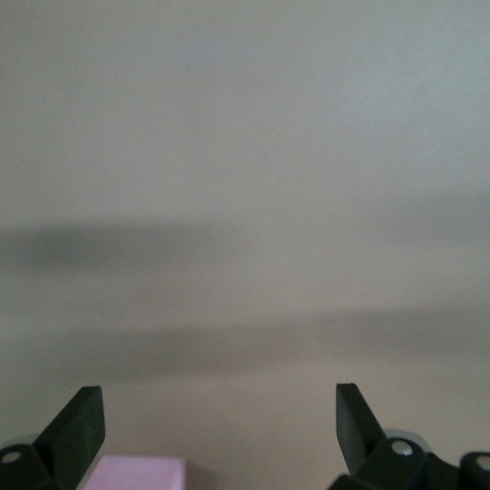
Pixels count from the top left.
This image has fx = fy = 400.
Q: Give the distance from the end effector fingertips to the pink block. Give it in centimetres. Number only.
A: 18.1
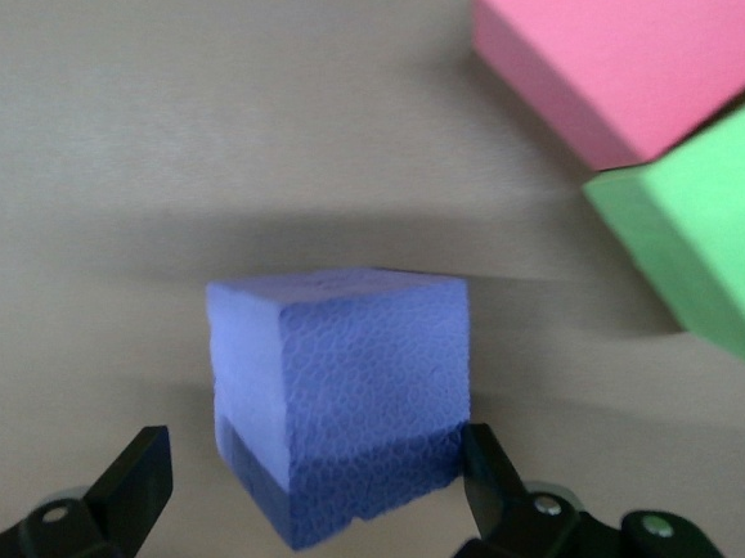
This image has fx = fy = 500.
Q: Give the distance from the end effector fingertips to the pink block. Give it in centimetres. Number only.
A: 14.0
